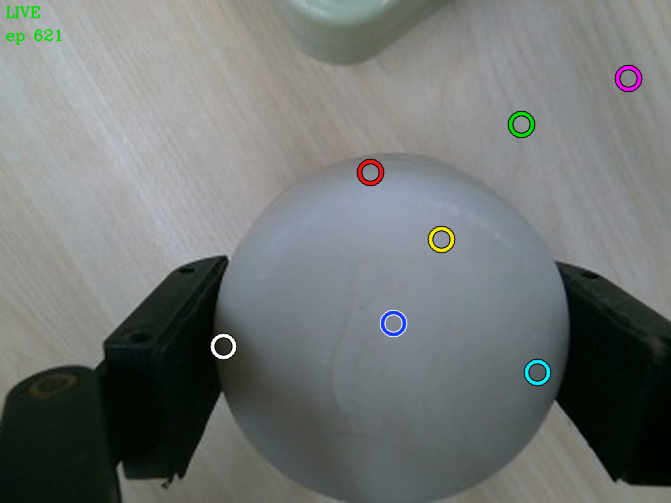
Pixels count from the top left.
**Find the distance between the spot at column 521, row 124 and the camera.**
14 cm

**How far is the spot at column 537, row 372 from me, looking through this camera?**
7 cm

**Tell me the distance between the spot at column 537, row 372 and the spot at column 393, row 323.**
3 cm

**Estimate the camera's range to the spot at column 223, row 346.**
8 cm

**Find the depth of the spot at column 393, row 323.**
7 cm

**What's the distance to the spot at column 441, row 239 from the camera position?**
7 cm

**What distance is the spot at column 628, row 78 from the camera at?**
14 cm

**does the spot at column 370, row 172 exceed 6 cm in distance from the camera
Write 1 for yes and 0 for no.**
1

